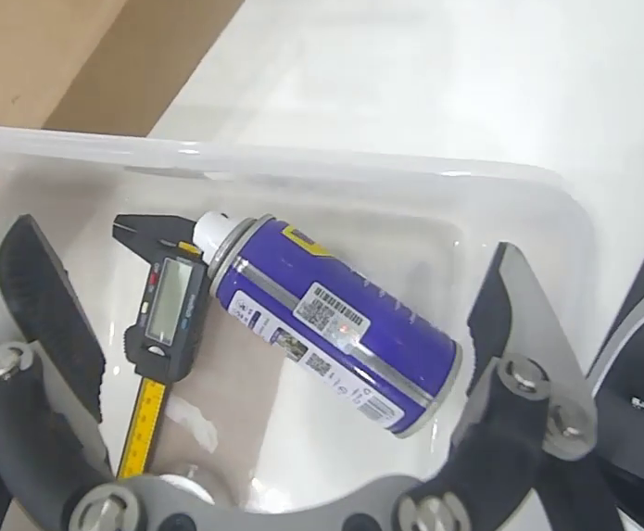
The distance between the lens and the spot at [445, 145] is 19.7 centimeters.
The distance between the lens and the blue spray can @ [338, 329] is 16.2 centimeters.
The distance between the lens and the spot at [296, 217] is 20.7 centimeters.
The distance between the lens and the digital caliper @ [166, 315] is 20.0 centimeters.
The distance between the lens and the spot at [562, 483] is 8.4 centimeters.
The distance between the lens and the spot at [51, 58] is 21.8 centimeters.
